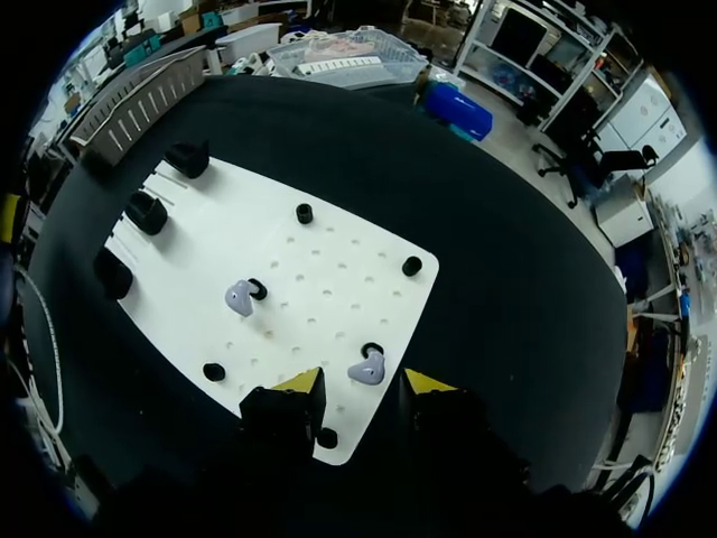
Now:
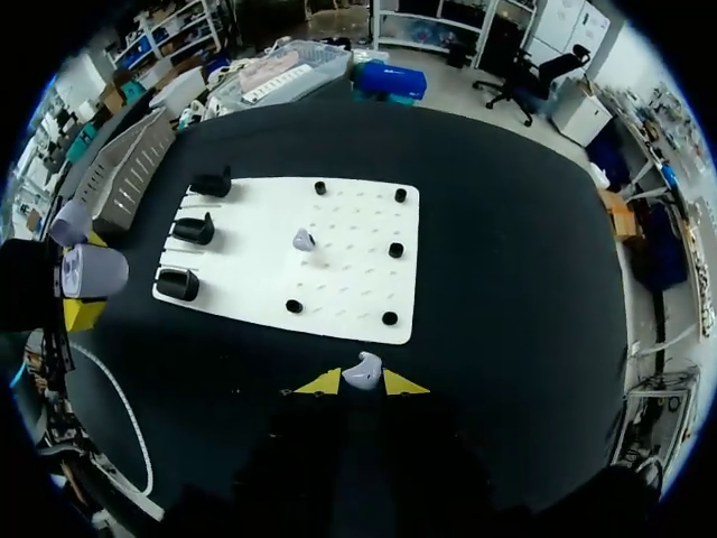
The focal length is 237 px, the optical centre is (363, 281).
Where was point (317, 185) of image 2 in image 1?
[301, 209]
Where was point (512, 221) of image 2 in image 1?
[537, 345]
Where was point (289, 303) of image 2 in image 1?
[208, 367]
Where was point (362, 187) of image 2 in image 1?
[364, 233]
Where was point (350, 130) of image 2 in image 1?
[386, 145]
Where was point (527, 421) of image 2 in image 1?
out of view
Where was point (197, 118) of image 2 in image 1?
[249, 71]
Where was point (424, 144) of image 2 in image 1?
[473, 200]
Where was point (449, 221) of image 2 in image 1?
[464, 327]
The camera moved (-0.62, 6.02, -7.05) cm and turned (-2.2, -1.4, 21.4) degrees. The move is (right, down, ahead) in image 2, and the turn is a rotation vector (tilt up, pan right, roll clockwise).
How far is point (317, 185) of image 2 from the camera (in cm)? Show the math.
In image 1: (301, 209)
Lens distortion: too large to triangulate
Estimated depth ≈ 22.1 cm
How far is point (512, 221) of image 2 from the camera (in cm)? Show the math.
In image 1: (537, 345)
Lens distortion: too large to triangulate
Estimated depth ≈ 22.9 cm
